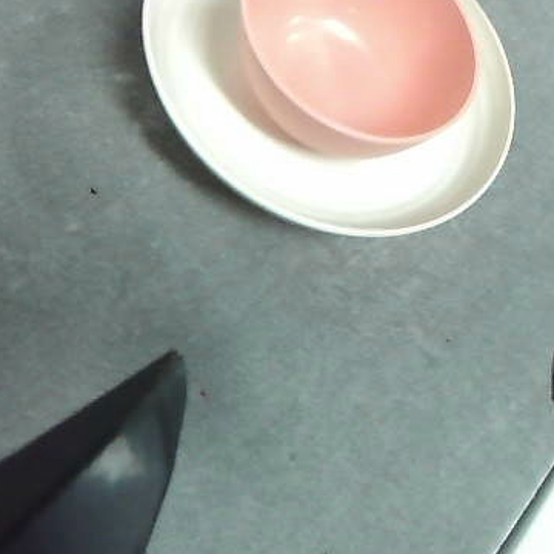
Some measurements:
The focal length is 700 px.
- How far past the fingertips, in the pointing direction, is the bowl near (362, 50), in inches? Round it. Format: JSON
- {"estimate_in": 13}
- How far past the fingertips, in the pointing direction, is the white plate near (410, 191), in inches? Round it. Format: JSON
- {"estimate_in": 11}
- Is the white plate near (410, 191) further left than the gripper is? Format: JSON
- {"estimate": false}
